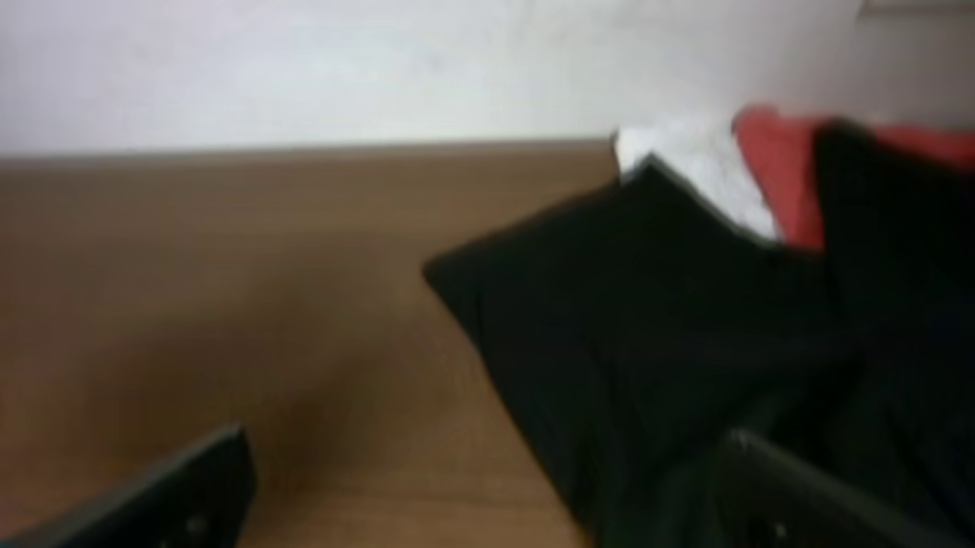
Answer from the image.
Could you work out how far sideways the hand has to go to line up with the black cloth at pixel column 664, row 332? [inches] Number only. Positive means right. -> 6
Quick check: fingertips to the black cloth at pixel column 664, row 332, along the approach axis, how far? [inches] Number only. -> 10
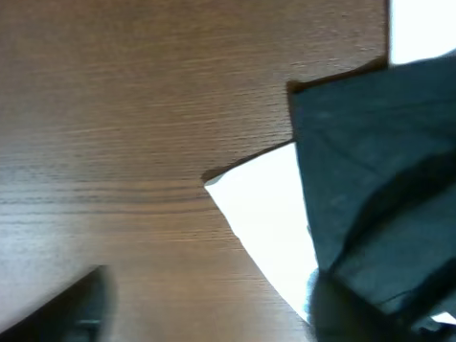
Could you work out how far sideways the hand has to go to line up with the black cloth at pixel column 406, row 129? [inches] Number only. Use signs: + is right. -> 5
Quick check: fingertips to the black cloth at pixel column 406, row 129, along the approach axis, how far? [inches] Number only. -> 4
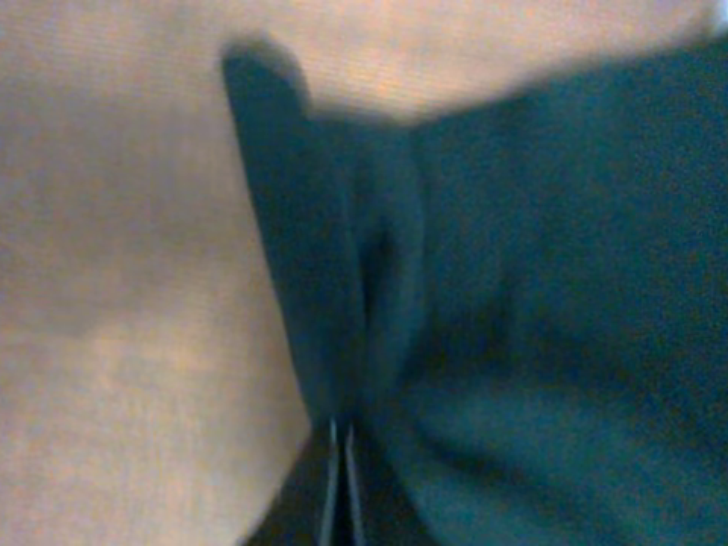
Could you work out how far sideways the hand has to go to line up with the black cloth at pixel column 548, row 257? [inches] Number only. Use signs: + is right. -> 3
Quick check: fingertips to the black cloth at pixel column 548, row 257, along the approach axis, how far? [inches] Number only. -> 4
